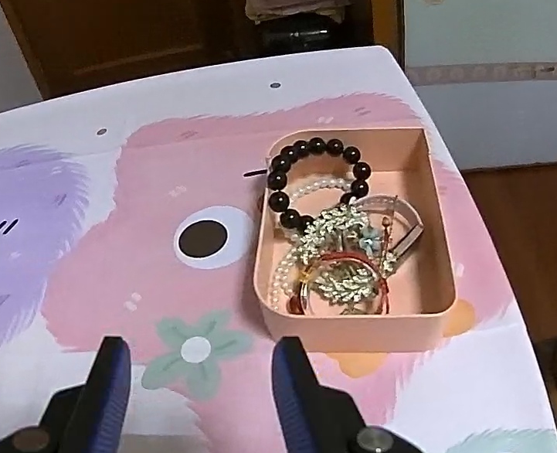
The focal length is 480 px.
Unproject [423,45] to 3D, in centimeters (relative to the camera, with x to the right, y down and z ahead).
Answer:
(36.7, -43.4, 106.0)

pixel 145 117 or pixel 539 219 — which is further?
pixel 539 219

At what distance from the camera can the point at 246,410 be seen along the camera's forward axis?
28.3 centimetres

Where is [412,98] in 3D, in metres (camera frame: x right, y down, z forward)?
(0.153, -0.140, 0.500)

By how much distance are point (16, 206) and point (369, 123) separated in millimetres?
383

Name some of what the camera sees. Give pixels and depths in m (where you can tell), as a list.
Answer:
- pink tray [439, 236]: 0.319 m
- black bead bracelet [315, 170]

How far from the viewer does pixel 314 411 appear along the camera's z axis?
3.58 inches

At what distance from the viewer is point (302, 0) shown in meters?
1.23

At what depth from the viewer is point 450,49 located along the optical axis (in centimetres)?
106.7

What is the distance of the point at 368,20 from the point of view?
41.01 inches

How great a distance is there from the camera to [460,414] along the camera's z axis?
0.863 ft

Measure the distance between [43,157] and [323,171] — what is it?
1.091 feet

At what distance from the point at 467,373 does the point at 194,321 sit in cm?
19.5

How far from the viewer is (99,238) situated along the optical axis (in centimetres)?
40.3

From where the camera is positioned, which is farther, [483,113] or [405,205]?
[483,113]

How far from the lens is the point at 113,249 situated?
1.282 ft

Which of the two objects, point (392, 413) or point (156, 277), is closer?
point (392, 413)

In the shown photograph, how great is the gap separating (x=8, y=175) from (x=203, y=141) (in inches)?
9.53
